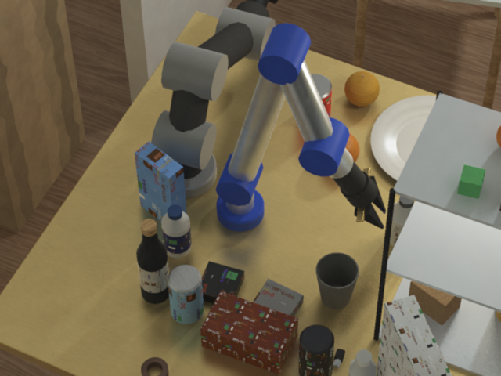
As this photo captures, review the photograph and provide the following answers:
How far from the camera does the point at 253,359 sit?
113.95 inches

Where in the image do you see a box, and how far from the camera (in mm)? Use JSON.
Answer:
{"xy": [159, 181], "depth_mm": 3004}

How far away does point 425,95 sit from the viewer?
330.3 cm

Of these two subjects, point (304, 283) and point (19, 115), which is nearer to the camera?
point (304, 283)

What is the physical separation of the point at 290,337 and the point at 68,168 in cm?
144.9

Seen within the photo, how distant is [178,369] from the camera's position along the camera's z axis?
9.547 feet

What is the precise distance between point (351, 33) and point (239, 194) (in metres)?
1.57

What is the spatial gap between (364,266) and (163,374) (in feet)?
1.57

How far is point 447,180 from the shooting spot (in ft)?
8.43

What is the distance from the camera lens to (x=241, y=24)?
3223mm

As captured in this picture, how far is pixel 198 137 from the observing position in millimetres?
3048

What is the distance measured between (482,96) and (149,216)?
1.51 metres

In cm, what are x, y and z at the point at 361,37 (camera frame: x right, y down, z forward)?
(30.7, -41.6, 412.9)

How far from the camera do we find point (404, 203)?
297.4 centimetres

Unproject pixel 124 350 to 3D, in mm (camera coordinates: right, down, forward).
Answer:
(-248, 320, 2937)

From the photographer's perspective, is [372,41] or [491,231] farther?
[372,41]

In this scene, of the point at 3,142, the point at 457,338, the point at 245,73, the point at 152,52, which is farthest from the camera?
the point at 152,52

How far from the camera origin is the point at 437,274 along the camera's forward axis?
2741 millimetres
